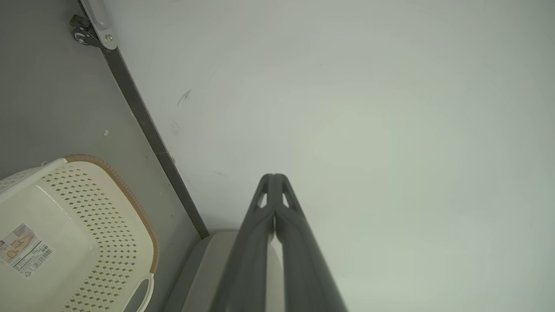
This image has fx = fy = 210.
* **the point at (210, 196) depth estimate (m):** 0.701
* **the point at (117, 227) depth estimate (m):** 0.412
* **camera range to the point at (60, 235) (m):** 0.385
* **viewer distance to the point at (418, 28) (m):** 0.370
* **farther from viewpoint the point at (74, 194) vs the point at (441, 127):** point at (441, 127)
